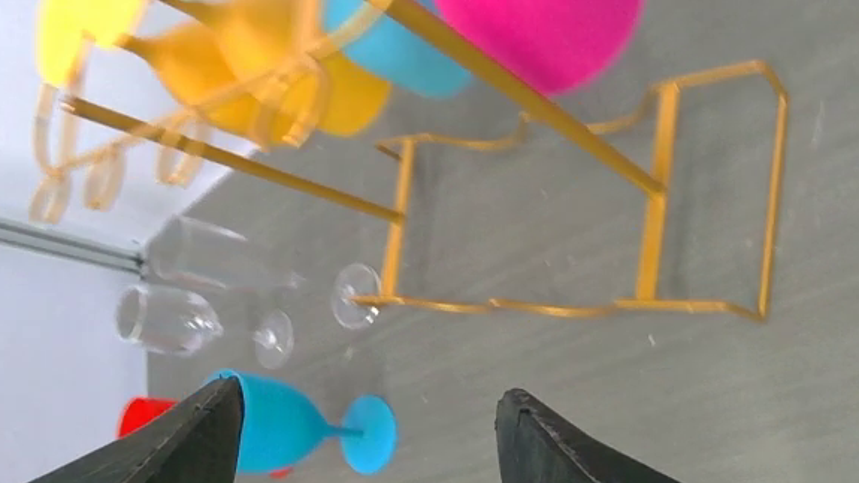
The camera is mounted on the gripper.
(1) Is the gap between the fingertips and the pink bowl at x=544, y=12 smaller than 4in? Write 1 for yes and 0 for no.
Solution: 0
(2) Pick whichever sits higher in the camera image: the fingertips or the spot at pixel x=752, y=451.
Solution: the fingertips
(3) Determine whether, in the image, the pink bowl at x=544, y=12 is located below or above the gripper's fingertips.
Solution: above
